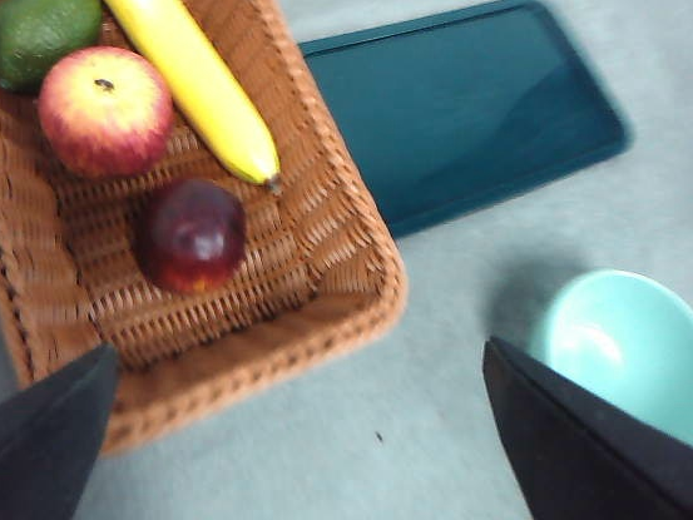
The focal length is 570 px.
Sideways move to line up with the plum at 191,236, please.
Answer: 0.057 meters left.
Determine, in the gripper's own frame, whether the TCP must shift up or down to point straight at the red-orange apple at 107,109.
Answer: Up.
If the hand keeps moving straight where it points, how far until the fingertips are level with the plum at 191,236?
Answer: 0.158 meters.
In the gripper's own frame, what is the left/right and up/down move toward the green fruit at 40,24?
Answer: 0.144 meters left, 0.062 meters up.
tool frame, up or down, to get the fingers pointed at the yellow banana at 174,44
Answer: Up.
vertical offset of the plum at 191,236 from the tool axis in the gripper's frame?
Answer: 0.036 meters down.
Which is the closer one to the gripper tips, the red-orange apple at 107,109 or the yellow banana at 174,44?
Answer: The red-orange apple.
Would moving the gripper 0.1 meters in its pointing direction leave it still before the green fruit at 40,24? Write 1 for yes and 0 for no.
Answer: 1
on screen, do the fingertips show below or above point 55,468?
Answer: Above.
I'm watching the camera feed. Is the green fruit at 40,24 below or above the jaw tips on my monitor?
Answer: Above.
